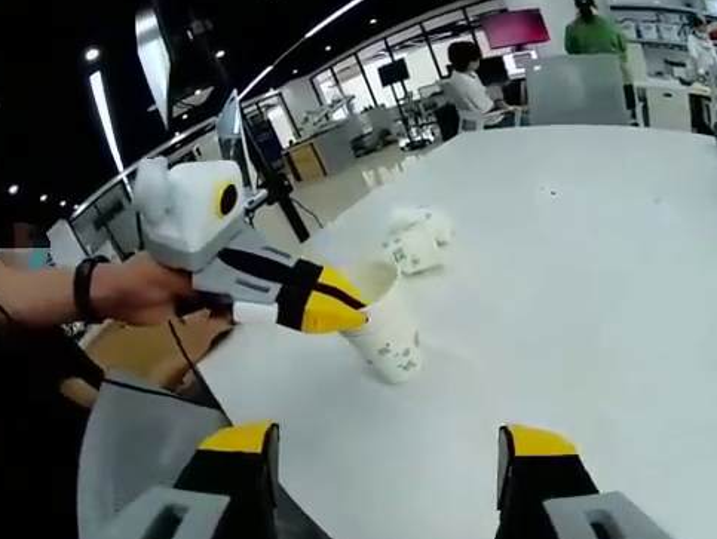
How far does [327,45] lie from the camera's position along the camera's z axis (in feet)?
15.96

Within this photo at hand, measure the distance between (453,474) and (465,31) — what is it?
17.985 ft

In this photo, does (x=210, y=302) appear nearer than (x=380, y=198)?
Yes

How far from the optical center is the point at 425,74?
4.52m

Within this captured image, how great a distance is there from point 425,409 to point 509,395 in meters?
0.08

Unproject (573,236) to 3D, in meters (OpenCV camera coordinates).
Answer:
(0.300, -0.048, 0.361)

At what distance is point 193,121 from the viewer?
5145 millimetres

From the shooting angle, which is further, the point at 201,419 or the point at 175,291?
the point at 201,419

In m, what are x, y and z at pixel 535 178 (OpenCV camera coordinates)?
(0.365, -0.193, 0.558)

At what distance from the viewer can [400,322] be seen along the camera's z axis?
262mm

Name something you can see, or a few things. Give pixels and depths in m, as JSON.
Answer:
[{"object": "loose cups", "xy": [411, 241], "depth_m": 0.416}]

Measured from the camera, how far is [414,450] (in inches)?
8.97

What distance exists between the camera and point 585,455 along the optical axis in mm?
154

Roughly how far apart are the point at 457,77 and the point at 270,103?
5.27 meters

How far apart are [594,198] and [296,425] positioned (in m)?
0.56

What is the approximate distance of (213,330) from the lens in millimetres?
509

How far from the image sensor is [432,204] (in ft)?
2.09

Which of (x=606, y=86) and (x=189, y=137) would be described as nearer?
(x=606, y=86)
